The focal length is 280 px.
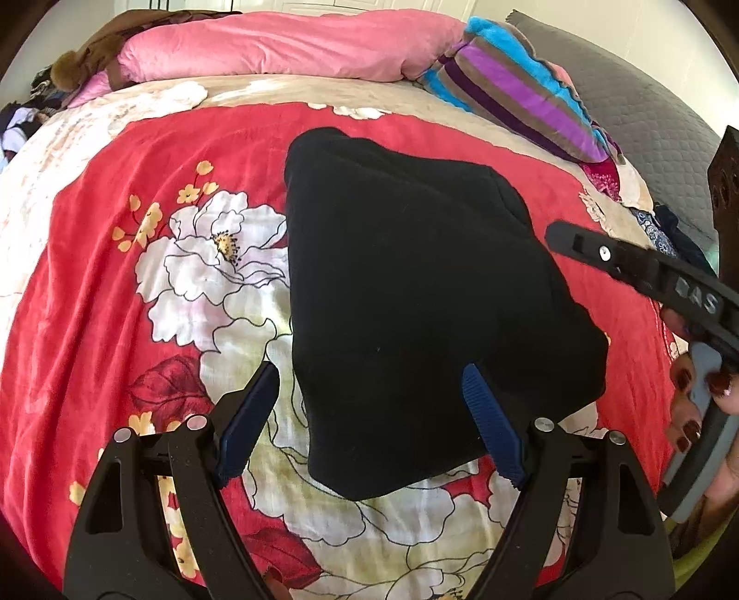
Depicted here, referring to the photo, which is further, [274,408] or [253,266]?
[253,266]

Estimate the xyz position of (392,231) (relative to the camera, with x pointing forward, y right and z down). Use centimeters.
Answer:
(14.3, 1.2, -3.2)

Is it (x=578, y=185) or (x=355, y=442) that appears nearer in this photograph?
(x=355, y=442)

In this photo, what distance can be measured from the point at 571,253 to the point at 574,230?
12mm

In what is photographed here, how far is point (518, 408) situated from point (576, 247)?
0.326 ft

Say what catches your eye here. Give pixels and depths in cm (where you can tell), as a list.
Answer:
- folded black garment [416, 300]: 12.7 cm
- bed [93, 277]

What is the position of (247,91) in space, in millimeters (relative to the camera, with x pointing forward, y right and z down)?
(405, -233, -387)

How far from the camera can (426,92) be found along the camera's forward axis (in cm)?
61.8

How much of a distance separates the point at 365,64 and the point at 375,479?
0.721m

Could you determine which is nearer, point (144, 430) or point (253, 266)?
point (144, 430)

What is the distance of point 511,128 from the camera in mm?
569

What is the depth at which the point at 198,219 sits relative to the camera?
0.208 m

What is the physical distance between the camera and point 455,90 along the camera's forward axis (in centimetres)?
56.2

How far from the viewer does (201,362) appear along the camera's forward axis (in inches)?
5.78

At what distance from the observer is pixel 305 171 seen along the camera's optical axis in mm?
176

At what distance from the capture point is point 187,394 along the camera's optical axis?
0.437ft

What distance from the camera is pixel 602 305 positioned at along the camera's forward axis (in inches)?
10.24

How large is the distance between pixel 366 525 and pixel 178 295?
0.189 metres
